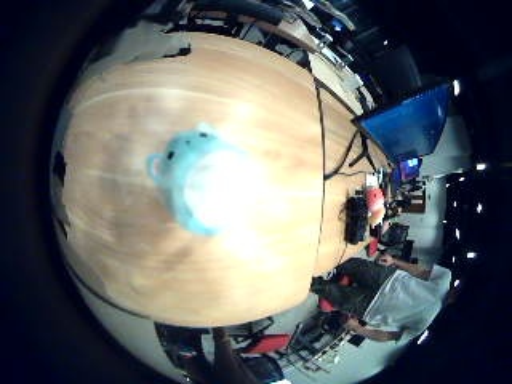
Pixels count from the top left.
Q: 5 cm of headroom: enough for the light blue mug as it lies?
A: no
